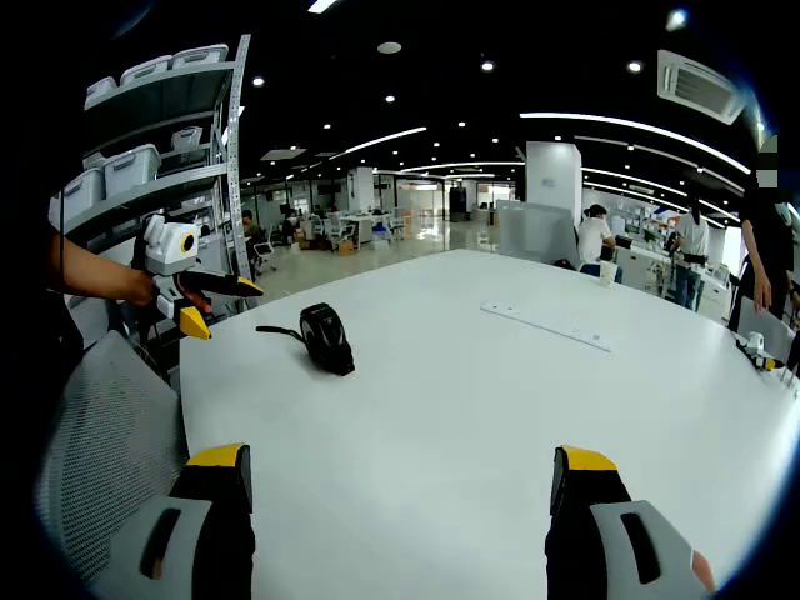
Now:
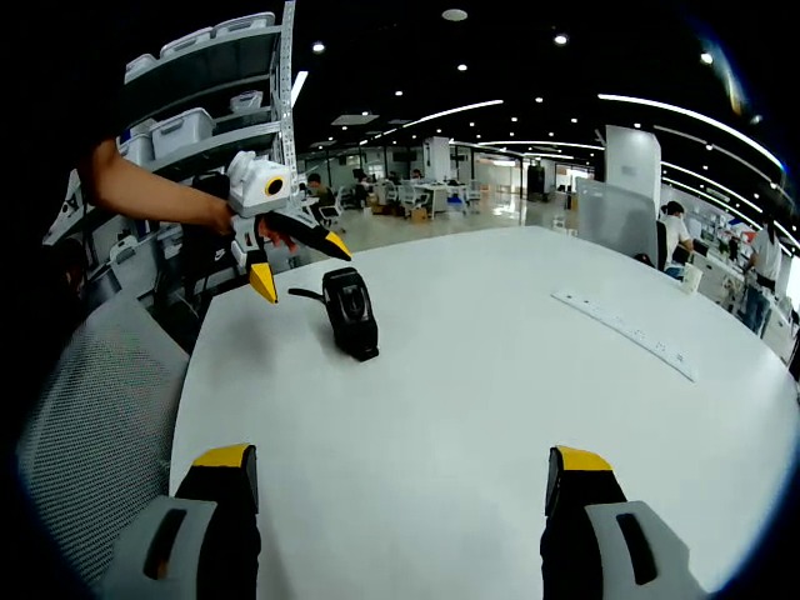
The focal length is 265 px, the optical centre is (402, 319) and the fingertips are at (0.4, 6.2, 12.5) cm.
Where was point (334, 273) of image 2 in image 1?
[312, 308]
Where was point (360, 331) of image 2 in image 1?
[339, 353]
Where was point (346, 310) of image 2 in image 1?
[328, 337]
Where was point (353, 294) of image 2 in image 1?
[332, 323]
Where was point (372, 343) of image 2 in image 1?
[350, 360]
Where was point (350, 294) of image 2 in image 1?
[330, 323]
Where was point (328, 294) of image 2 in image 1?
[309, 325]
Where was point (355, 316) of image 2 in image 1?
[334, 341]
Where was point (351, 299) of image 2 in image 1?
[332, 327]
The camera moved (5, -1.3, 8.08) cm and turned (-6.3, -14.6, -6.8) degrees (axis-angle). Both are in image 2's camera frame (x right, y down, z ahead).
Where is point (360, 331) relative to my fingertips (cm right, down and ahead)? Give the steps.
In image 1: (339, 353)
Lens distortion: small
Without the rotation = (339, 353) rotated by (6.3, 14.6, 6.8) degrees = (406, 320)
Disparity in x = 406 - 360 = 46 px
Pixels from centre = 406 - 402 = 4 px
Depth = (focal length * move right - pixels from centre * move ahead) / disparity = (265 * 5 - 4 * 8.08) / 46 = (1325 - 32.32) / 46 = 1292.68 / 46 = 28.1 cm
Right of the camera = (x - centre x) * depth / focal length = (360 - 402) * 28.1 / 265 = -4.5 cm
Down from the camera = (y - centre y) * depth / focal length = (331 - 319) * 28.1 / 265 = 1.3 cm
Offset = (right, down, depth) - fingertips = (-4.5, 1.3, 28.1) - (0.4, 6.2, 12.5) = (-4.9, -4.9, 15.6) cm
Is that point where the fingertips would close? no
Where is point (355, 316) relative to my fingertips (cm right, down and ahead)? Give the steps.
In image 1: (334, 341)
Lens distortion: small
Without the rotation = (334, 341) rotated by (6.3, 14.6, 6.8) degrees = (403, 307)
Disparity in x = 403 - 355 = 48 px
Pixels from centre = 403 - 402 = 1 px
Depth = (focal length * move right - pixels from centre * move ahead) / disparity = (265 * 5 - 1 * 8.08) / 48 = (1325 - 8.08) / 48 = 1316.92 / 48 = 27.4 cm
Right of the camera = (x - centre x) * depth / focal length = (355 - 402) * 27.4 / 265 = -4.9 cm
Down from the camera = (y - centre y) * depth / focal length = (316 - 319) * 27.4 / 265 = -0.3 cm
Offset = (right, down, depth) - fingertips = (-4.9, -0.3, 27.4) - (0.4, 6.2, 12.5) = (-5.3, -6.5, 14.9) cm
Is that point where the fingertips would close? no
